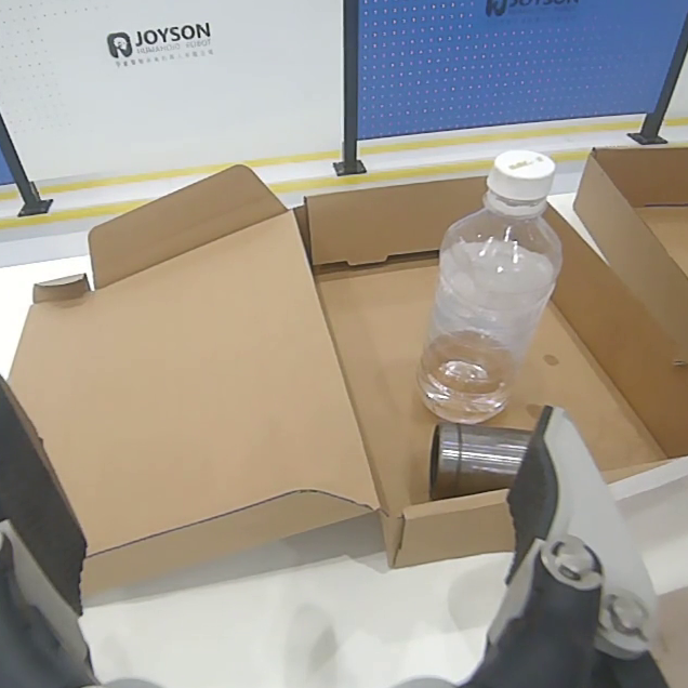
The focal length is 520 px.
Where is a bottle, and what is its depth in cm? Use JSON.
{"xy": [500, 258], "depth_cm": 27.7}
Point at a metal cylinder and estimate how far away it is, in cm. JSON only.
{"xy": [472, 460], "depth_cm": 29.6}
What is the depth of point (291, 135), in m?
2.235
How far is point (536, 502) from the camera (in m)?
0.106
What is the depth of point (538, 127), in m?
2.309
